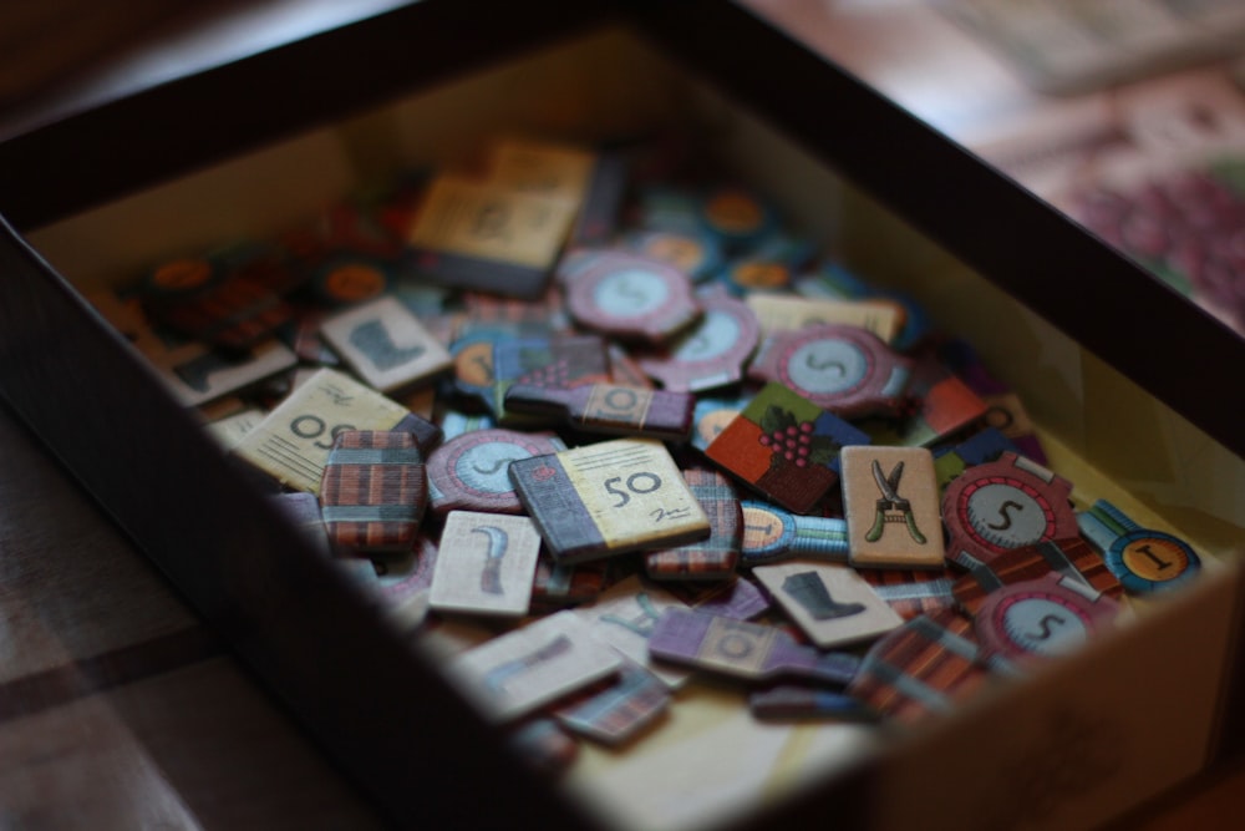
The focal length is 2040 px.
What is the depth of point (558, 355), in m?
0.364
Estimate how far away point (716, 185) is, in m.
0.423
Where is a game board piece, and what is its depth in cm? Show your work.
Location: (743, 649)
Edges: (654, 632), (855, 669)
Span in pixels = √((855 - 654)² + (669 - 632)²) = 204 px
Physical span ≈ 3.1 cm
Depth = focal length · physical span / span in pixels = 2040 · 3.1 / 204 = 31.0 cm
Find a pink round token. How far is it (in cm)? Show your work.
Location: (836, 369)
Edges: (762, 351), (906, 385)
Span in pixels = √((906 - 762)² + (385 - 351)²) = 148 px
Physical span ≈ 2.6 cm
Depth = focal length · physical span / span in pixels = 2040 · 2.6 / 148 = 35.8 cm
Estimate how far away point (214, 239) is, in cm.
39.3
